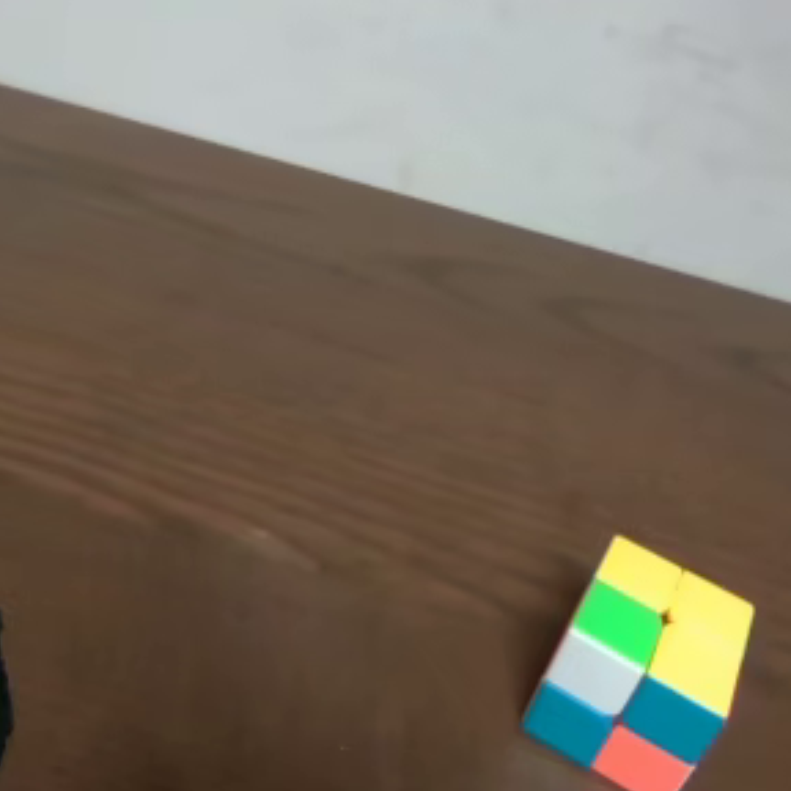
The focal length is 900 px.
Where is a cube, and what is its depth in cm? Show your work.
Location: (630, 704)
Edges: (597, 770), (696, 577)
Size in pixels = √((696 − 597)² + (770 − 577)²) = 217 px
Actual size ≈ 6.7 cm
Depth = focal length × actual size / size in pixels = 900 × 6.7 / 217 = 27.8 cm
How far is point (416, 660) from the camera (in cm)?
30.0
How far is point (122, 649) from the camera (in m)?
0.276
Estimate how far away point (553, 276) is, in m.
0.577
